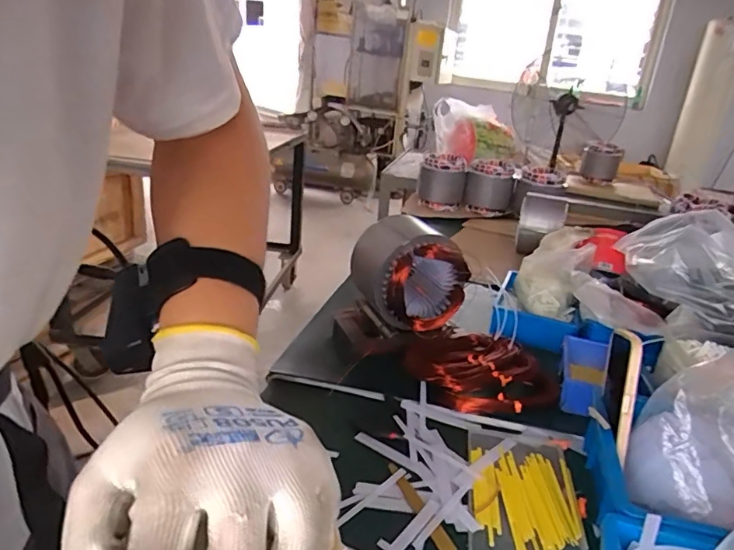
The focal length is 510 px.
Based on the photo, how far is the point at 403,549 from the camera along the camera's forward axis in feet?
1.645

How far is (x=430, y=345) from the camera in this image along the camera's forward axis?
2.532 ft

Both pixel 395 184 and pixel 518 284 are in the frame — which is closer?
pixel 518 284

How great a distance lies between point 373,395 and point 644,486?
1.163ft

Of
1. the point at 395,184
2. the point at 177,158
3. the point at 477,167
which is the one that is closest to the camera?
the point at 177,158

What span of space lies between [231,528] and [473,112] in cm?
204.2

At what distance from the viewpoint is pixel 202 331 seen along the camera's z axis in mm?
292

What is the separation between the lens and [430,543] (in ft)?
1.652

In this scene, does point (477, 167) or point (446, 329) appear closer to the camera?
point (446, 329)

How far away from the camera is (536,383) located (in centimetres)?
75.5

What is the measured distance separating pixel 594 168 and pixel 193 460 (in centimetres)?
227.1

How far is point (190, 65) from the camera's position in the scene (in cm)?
28.4

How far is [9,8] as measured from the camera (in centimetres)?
19.6

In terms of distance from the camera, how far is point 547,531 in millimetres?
514

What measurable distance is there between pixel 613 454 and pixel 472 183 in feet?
4.126

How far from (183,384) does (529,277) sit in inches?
29.88

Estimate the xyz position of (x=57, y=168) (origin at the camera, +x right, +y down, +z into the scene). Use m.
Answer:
(-0.134, -0.047, 0.237)

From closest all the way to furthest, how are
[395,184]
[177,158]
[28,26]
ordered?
1. [28,26]
2. [177,158]
3. [395,184]

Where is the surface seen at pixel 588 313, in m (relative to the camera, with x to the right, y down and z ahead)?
(0.358, 0.062, 0.794)

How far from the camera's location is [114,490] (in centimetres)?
22.8

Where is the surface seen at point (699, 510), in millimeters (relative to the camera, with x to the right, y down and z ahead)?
(338, 240, 489)

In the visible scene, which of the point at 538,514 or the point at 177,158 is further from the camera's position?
the point at 538,514

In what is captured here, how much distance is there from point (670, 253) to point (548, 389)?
0.989 feet
